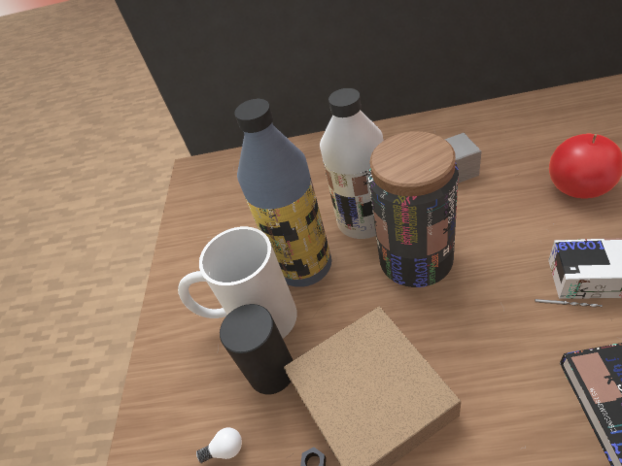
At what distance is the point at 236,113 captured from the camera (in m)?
0.390

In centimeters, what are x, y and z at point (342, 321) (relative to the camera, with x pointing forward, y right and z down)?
(48.5, 3.3, 9.3)

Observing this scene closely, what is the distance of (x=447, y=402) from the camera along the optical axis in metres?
0.378

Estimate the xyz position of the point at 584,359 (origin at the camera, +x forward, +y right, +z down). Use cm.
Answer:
(39.4, 23.1, 10.7)

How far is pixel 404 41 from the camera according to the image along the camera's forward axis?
70.7 centimetres

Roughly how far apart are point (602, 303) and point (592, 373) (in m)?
0.089

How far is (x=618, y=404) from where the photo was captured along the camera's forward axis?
0.366 metres

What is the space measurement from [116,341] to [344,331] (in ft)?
4.901

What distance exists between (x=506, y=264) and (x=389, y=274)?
0.124 meters

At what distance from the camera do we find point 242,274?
1.618 feet

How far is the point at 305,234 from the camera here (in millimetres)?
466

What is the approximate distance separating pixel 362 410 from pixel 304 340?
0.111 m

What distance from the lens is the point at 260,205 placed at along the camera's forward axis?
0.431 metres

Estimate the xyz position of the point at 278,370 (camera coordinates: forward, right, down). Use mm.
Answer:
(423, -30, 125)

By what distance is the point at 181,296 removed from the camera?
17.89 inches

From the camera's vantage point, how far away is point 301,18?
674 mm

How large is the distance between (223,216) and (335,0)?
0.342m
